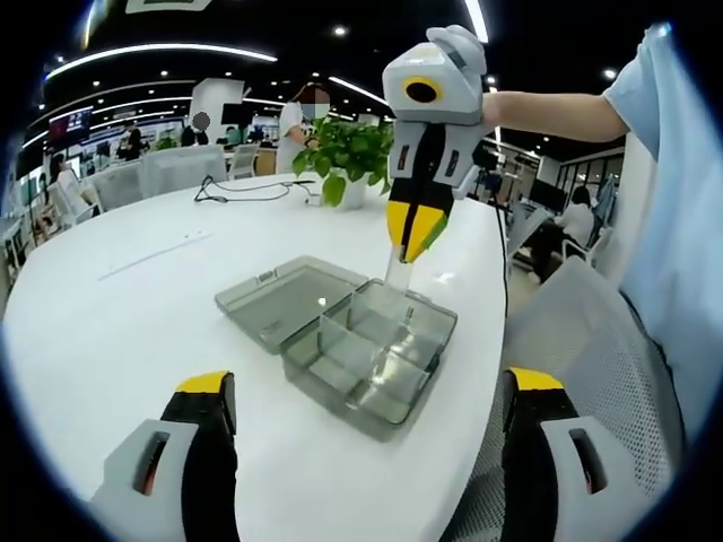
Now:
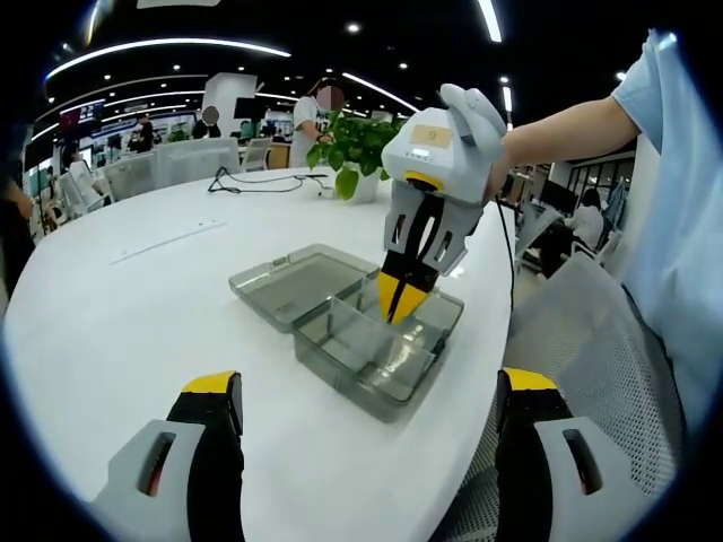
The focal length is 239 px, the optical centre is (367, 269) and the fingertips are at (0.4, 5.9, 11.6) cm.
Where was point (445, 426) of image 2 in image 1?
[442, 443]
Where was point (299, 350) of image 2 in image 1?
[288, 371]
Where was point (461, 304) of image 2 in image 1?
[454, 316]
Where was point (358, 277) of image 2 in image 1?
[347, 291]
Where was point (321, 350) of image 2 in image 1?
[309, 372]
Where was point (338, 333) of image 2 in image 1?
[329, 350]
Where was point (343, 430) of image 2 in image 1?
[338, 452]
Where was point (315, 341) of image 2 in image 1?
[303, 363]
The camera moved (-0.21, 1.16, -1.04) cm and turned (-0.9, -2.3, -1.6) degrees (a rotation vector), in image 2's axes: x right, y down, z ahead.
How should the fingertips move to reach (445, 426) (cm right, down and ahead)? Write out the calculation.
In image 1: (442, 443)
Lens distortion: too large to triangulate
Estimated depth ≈ 17.1 cm
Right of the camera ≈ 7.0 cm
Down from the camera ≈ 14.0 cm
Offset = (right, down, depth) − fingertips = (7.0, 14.0, 17.1) − (0.4, 5.9, 11.6) = (6.6, 8.1, 5.5) cm
Would closing now pinch that exact spot? no
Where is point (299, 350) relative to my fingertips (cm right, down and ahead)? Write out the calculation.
In image 1: (288, 371)
Lens distortion: too large to triangulate
Estimated depth ≈ 19.9 cm
Right of the camera ≈ -6.0 cm
Down from the camera ≈ 7.2 cm
Offset = (right, down, depth) − fingertips = (-6.0, 7.2, 19.9) − (0.4, 5.9, 11.6) = (-6.4, 1.3, 8.3) cm
Would closing now pinch that exact spot? no
